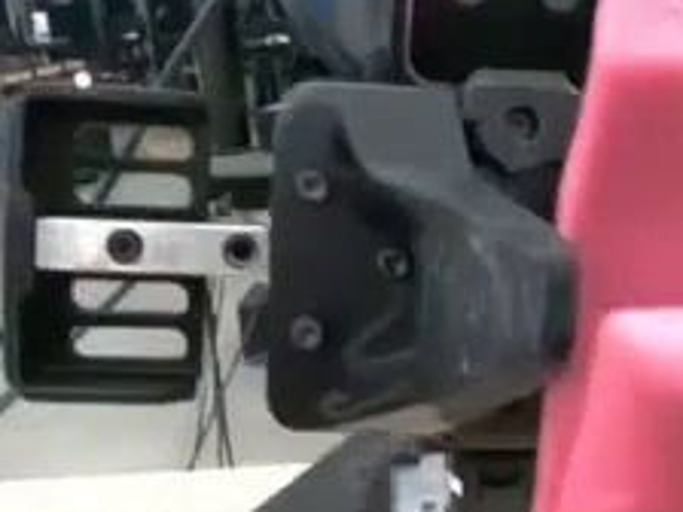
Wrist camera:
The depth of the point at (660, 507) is 67 millimeters.
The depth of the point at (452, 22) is 193 millimeters.
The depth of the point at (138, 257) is 175 millimeters.
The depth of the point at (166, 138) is 178 millimeters.
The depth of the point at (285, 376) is 153 millimeters.
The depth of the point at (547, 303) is 99 millimeters.
